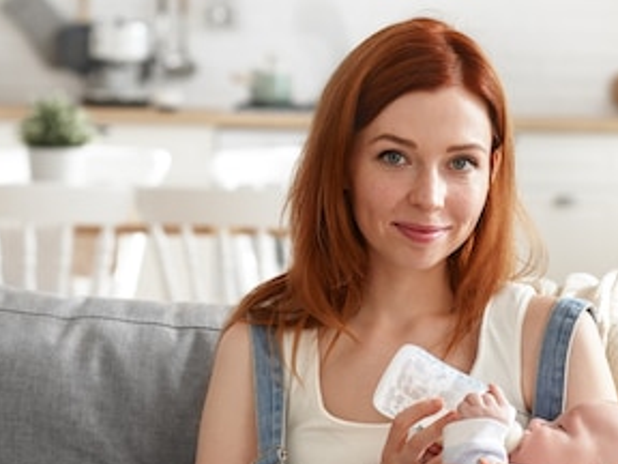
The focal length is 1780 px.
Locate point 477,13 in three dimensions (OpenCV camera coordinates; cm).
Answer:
(64, -82, 672)

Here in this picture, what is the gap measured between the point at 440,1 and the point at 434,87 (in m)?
4.87

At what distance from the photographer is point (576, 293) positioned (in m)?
2.22

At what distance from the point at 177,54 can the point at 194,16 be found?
16 cm

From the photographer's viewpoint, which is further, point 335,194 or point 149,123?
point 149,123

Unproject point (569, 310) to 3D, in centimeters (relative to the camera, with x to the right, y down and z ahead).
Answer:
(29, 9, 195)

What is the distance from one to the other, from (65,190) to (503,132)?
2.07 meters

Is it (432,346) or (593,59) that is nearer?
(432,346)

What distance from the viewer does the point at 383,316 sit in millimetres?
2028

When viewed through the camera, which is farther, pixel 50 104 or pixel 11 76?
pixel 11 76

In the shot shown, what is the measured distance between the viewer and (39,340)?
2.13 metres

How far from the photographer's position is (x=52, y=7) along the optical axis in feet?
22.7

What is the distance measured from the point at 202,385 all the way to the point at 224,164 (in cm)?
258

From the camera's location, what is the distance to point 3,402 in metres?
2.10

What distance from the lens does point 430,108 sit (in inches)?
75.4

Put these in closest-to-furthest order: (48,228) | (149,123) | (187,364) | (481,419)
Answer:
(481,419) → (187,364) → (48,228) → (149,123)

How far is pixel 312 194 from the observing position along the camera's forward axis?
1990 mm

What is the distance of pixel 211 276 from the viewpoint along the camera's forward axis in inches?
235

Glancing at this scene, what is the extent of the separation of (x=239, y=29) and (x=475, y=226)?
4911mm

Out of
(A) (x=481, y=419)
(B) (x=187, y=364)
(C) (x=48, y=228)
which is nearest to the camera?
(A) (x=481, y=419)

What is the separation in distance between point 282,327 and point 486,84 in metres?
0.36

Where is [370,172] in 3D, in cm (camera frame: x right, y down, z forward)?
(7, -6, 193)

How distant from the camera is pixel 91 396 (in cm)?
210
